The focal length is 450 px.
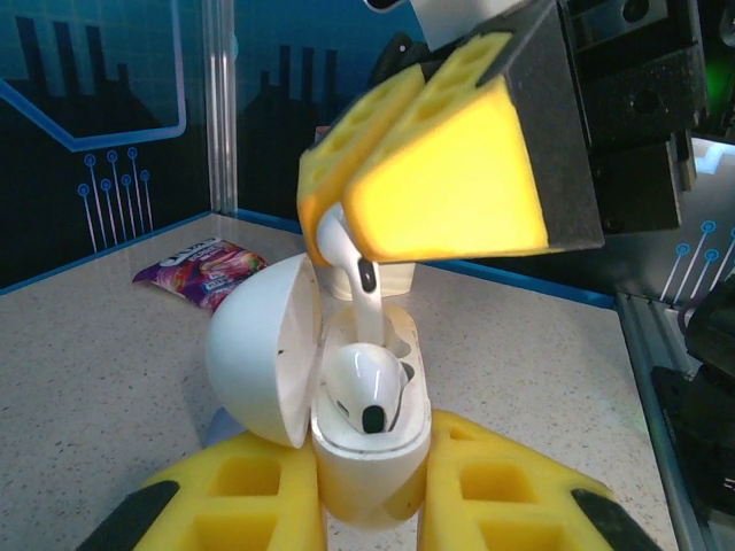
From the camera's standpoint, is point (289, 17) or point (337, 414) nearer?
point (337, 414)

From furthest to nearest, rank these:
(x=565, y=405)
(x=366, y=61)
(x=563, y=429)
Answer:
(x=366, y=61) > (x=565, y=405) > (x=563, y=429)

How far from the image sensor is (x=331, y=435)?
0.067 meters

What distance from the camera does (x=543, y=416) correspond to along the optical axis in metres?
0.421

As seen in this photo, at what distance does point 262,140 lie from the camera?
828 mm

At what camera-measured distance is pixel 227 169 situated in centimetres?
85.7

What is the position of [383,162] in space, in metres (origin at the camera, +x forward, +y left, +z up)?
(0.080, -0.003, 0.020)

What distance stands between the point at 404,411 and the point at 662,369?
0.539 meters

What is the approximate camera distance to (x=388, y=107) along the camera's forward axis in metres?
0.111

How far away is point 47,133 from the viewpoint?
1.848 feet

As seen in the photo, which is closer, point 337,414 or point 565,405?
point 337,414

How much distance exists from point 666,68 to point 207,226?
29.91 inches

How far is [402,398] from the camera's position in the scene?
2.95 inches

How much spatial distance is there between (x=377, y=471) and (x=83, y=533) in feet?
1.026

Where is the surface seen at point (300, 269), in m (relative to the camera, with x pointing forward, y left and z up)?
(0.084, 0.013, 0.001)

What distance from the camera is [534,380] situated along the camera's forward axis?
469mm

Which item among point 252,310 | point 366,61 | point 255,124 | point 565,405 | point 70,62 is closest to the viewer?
point 252,310

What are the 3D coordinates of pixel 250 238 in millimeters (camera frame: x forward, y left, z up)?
(749, 195, 61)

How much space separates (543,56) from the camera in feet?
0.297

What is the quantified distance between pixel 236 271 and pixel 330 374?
51.3 centimetres

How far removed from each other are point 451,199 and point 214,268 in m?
0.517

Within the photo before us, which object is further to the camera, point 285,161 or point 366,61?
point 285,161

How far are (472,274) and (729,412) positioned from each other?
41.0cm
